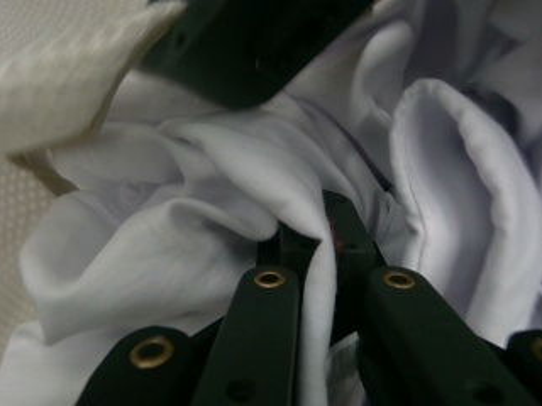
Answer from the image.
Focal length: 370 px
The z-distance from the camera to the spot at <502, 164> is 9.6 cm.
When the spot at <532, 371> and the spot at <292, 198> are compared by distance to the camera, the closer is the spot at <532, 371>.
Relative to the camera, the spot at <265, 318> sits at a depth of 6.1 cm.
